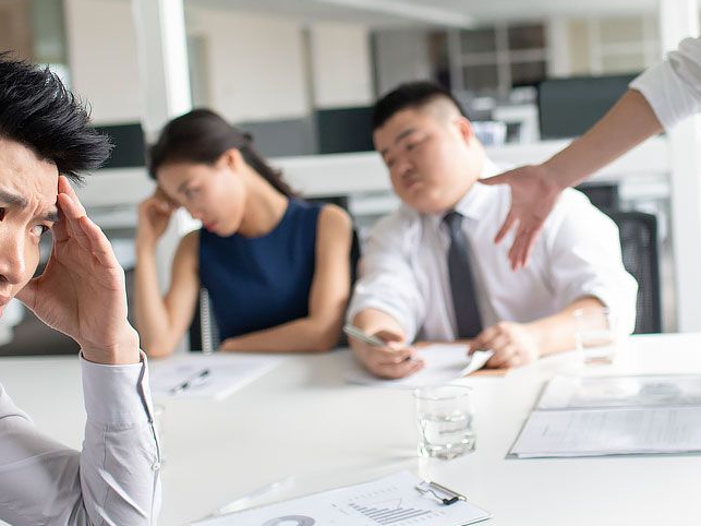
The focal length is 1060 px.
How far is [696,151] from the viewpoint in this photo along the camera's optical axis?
262cm

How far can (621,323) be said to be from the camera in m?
2.19

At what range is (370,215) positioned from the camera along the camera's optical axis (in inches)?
200

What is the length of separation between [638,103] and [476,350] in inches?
22.4

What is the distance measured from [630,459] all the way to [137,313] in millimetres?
1404

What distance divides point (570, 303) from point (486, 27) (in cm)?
2129

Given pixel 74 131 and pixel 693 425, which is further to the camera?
pixel 693 425

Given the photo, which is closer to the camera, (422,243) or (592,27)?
(422,243)

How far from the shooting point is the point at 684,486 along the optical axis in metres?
1.36

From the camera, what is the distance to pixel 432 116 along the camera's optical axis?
92.1 inches

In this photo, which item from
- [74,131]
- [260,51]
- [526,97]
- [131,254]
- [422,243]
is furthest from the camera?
[260,51]

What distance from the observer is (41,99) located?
123 centimetres

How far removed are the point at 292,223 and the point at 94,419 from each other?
1.30 m

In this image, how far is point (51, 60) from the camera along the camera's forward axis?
38.1ft

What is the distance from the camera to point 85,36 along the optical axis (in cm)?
1203

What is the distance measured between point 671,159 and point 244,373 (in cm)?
121

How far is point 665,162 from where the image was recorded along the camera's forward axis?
104 inches

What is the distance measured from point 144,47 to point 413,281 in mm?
1135

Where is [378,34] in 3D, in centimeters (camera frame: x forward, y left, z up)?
(2284, -61, 494)

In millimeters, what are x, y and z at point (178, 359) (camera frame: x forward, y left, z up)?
(2412, 374, -210)

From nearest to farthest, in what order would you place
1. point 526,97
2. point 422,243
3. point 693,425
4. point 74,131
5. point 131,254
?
point 74,131
point 693,425
point 422,243
point 131,254
point 526,97

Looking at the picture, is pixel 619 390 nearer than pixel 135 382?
No

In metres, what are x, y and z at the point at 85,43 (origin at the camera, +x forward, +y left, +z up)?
(12.05, 2.91, 2.44)
